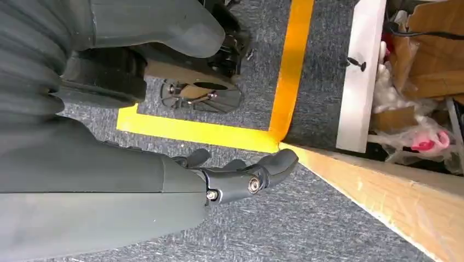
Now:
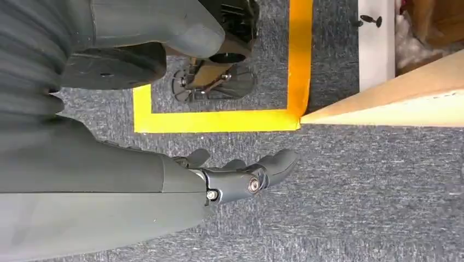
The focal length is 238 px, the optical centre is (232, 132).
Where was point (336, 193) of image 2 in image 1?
[302, 219]
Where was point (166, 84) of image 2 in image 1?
[155, 87]
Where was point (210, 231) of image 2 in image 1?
[175, 238]
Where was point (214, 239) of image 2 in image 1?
[178, 246]
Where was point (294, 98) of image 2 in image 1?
[277, 122]
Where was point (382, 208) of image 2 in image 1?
[343, 240]
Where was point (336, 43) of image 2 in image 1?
[324, 77]
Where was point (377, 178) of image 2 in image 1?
[342, 211]
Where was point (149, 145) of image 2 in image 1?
[128, 144]
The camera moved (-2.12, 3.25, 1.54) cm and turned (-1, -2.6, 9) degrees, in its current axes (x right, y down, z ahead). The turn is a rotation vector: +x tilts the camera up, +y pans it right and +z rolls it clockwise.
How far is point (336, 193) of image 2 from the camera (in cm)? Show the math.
In image 1: (302, 219)
Lens distortion: small
Without the rotation = (302, 219) rotated by (1, 2.6, -9) degrees = (326, 203)
Disparity in x = 326 - 336 = -10 px
Pixels from centre = 326 - 232 = 94 px
Depth = (focal length * move right - pixels from centre * move ahead) / disparity = (238 * (-2.12) - 94 * 1.54) / (-10) = (-504.56 - 144.76) / (-10) = -649.32 / (-10) = 64.9 cm
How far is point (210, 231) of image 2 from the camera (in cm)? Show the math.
In image 1: (175, 238)
Lens distortion: small
Without the rotation = (175, 238) rotated by (1, 2.6, -9) degrees = (203, 239)
Disparity in y = 239 - 231 = 8 px, too small to triangulate
Estimated depth: about 70.9 cm
